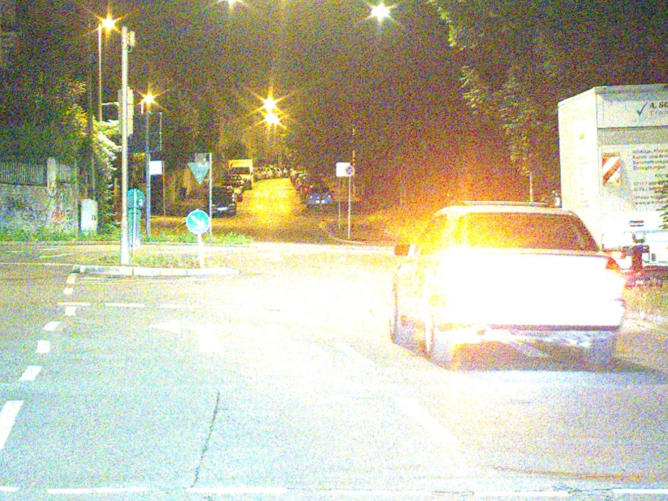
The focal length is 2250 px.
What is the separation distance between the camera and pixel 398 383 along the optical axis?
59.7ft

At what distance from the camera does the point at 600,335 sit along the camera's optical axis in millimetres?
18982

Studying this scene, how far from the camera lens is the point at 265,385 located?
58.1 ft

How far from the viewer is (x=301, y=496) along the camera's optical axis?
37.3 ft

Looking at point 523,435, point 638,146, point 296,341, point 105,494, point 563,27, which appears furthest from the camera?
point 563,27

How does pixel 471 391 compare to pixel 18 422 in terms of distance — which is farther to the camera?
pixel 471 391

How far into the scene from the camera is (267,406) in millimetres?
16124

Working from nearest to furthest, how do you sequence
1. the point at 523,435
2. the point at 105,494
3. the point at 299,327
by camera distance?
the point at 105,494 < the point at 523,435 < the point at 299,327

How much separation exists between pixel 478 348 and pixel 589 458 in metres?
6.22

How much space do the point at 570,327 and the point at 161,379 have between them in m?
3.48

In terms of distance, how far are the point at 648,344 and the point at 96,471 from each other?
1191 centimetres

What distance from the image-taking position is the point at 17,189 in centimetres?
7076

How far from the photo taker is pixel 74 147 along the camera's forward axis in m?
74.0

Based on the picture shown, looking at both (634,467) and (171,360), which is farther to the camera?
(171,360)

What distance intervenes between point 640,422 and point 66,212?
58317mm

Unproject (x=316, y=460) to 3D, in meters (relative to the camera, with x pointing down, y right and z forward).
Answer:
(1.20, -0.10, 12.97)

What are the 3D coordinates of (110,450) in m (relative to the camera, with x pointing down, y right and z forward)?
(1.18, -1.33, 13.40)

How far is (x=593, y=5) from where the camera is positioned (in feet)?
139

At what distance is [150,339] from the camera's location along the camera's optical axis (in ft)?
74.3

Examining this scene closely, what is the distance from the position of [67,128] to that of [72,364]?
5639 cm

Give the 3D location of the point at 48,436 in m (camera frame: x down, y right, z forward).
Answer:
(1.15, -1.77, 13.97)

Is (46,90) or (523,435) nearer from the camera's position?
(523,435)

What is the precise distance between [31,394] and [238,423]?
2.42 m
